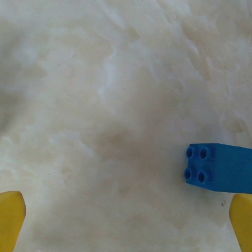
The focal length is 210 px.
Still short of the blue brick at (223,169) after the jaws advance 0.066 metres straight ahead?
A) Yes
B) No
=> B)
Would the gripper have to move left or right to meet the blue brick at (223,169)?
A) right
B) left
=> A)
